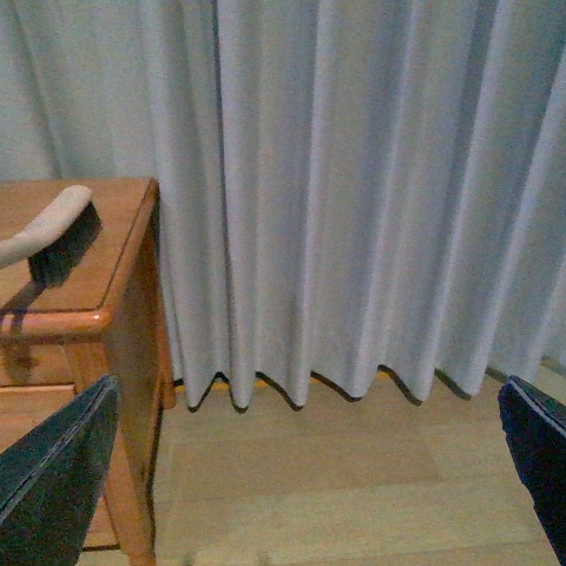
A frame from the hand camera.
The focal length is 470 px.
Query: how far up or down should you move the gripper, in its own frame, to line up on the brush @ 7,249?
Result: Shift 105 mm down.
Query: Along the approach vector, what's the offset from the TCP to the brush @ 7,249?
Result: About 293 mm.
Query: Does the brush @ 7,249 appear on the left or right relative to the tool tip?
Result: Going by the photo, left.
